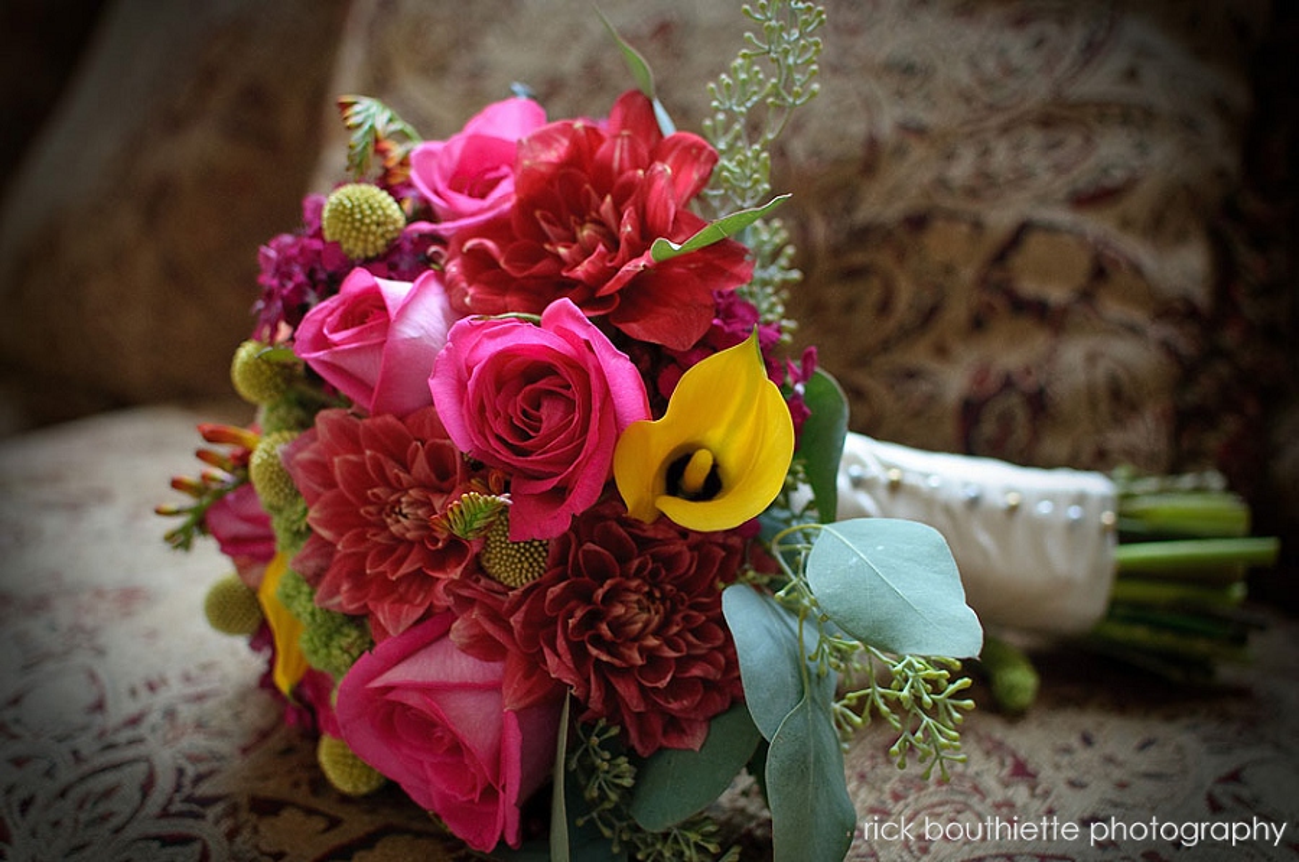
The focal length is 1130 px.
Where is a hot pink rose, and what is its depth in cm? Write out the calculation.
Position in the image: (539, 409)
Endpoints: (498, 319), (582, 510)
Size in the image = √((582 − 498)² + (510 − 319)²) = 209 px
Actual size ≈ 5.4 cm
Distance from the camera = focal length × actual size ÷ size in the image = 1130 × 5.4 ÷ 209 = 29.2 cm
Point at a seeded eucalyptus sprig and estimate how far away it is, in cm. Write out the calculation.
Position in the image: (873, 669)
Endpoints: (772, 542), (954, 761)
Size in the image = √((954 − 772)² + (761 − 542)²) = 285 px
Actual size ≈ 7.8 cm
Distance from the camera = focal length × actual size ÷ size in the image = 1130 × 7.8 ÷ 285 = 30.9 cm
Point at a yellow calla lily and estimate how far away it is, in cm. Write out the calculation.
Position in the image: (710, 446)
Endpoints: (643, 520), (770, 380)
Size in the image = √((770 − 643)² + (520 − 380)²) = 189 px
Actual size ≈ 5.0 cm
Distance from the camera = focal length × actual size ÷ size in the image = 1130 × 5.0 ÷ 189 = 29.9 cm
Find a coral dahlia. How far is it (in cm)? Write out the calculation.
Position in the image: (634, 624)
Endpoints: (573, 523), (706, 734)
Size in the image = √((706 − 573)² + (734 − 523)²) = 249 px
Actual size ≈ 6.9 cm
Distance from the camera = focal length × actual size ÷ size in the image = 1130 × 6.9 ÷ 249 = 31.3 cm
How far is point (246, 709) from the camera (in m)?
0.422
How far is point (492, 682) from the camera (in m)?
0.313
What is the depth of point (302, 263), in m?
0.362
